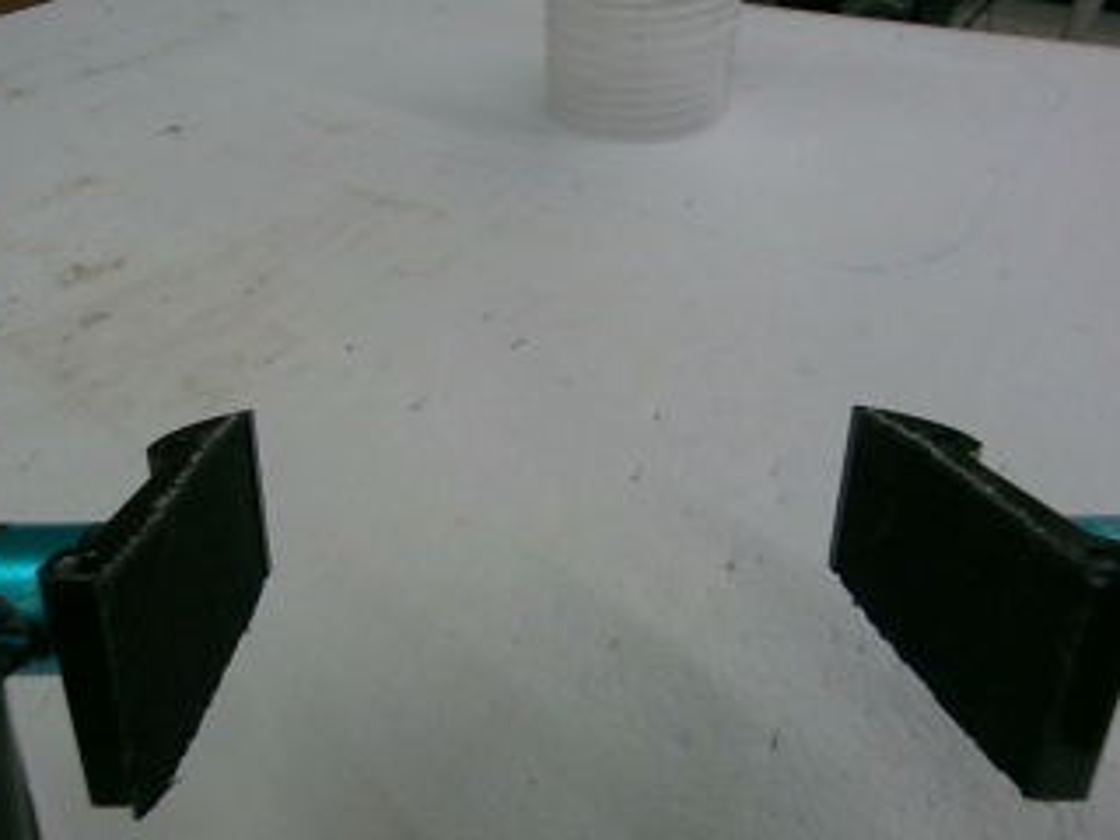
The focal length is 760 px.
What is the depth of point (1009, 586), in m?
0.07
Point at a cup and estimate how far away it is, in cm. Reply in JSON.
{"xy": [635, 50], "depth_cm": 25.7}
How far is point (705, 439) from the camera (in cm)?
16.4
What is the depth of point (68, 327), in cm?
22.2
